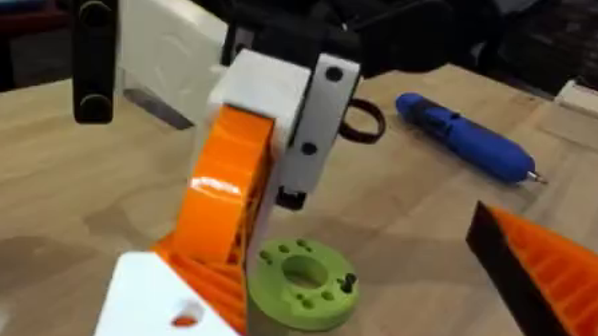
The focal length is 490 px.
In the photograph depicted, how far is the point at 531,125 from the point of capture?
804 mm

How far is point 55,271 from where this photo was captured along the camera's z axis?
1.146 ft

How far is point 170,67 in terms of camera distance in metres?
0.274

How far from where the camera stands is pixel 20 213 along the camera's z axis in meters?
0.394

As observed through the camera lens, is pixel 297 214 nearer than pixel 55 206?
No

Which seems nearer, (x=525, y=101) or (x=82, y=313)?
(x=82, y=313)

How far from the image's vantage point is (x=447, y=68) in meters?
0.983

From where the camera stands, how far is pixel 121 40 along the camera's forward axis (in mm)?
298

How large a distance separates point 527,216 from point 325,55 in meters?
0.434

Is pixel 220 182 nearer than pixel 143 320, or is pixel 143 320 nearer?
pixel 143 320

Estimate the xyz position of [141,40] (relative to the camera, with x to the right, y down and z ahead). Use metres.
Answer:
(-0.094, -0.075, 0.285)

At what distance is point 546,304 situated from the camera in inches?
5.02

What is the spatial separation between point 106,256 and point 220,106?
25.5cm

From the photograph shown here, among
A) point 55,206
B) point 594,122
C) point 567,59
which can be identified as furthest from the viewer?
point 567,59

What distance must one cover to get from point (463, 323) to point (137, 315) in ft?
1.165

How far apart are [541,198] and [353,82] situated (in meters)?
0.470

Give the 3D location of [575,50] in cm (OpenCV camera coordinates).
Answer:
(82.8, -35.2, 158.5)

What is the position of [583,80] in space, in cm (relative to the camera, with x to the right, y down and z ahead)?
(85.5, -26.0, 158.9)

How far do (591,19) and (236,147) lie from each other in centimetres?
169.5

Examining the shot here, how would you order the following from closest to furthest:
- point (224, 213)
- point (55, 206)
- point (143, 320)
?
point (143, 320), point (224, 213), point (55, 206)

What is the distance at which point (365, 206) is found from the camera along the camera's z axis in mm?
514

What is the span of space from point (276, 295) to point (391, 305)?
0.338 ft

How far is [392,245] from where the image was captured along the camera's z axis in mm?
467
